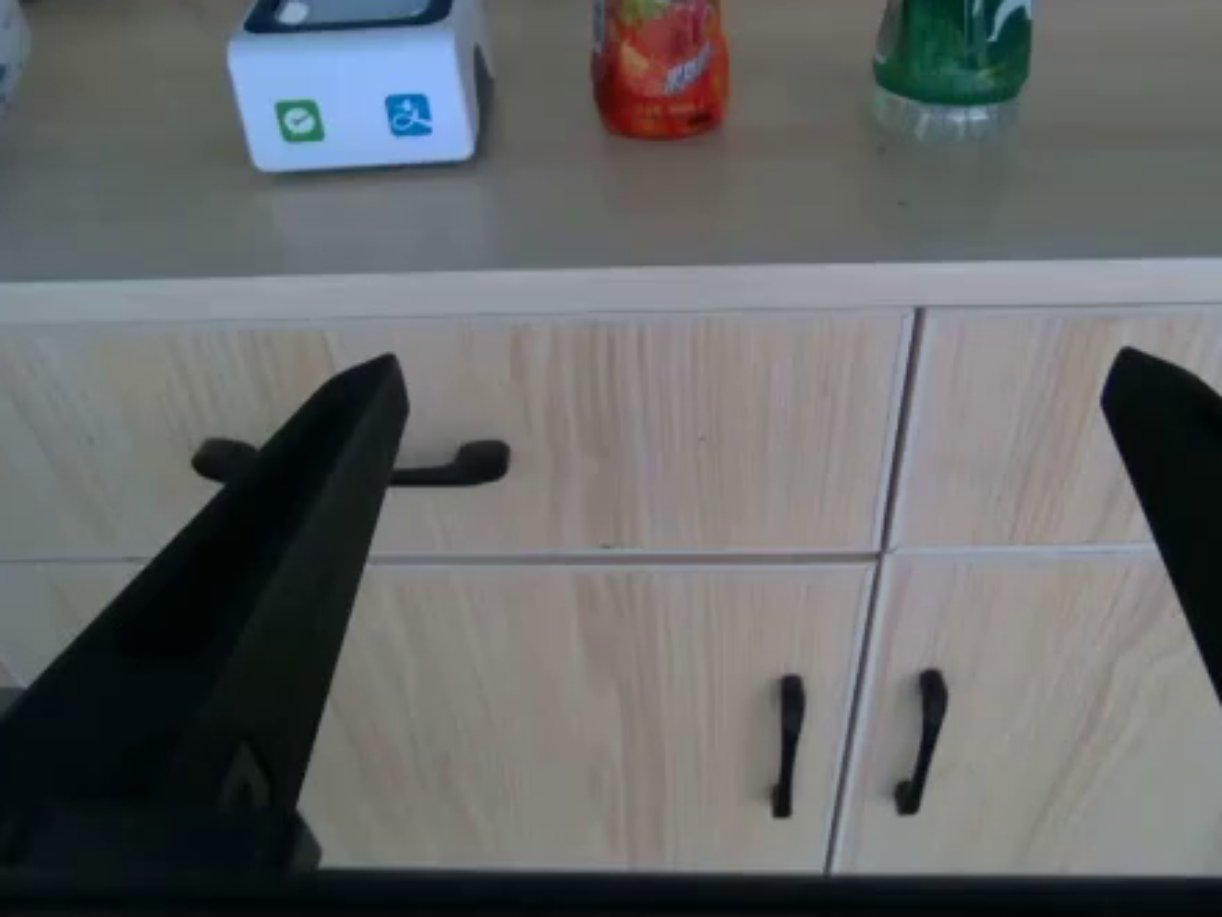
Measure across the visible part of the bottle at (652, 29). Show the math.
True span ≈ 5.4 cm
Edges: (594, 29), (721, 29)
Span in pixels = 721 - 594 = 127 px
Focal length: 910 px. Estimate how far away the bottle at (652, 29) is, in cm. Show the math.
Distance from the camera = focal length · true span / span in pixels = 910 · 5.4 / 127 = 38.7 cm
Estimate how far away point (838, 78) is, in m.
0.465
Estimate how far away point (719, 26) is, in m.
0.385
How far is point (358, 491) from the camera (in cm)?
10.4
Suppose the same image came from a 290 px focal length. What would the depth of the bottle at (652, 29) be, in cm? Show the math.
Distance from the camera = focal length · true span / span in pixels = 290 · 5.4 / 127 = 12.3 cm
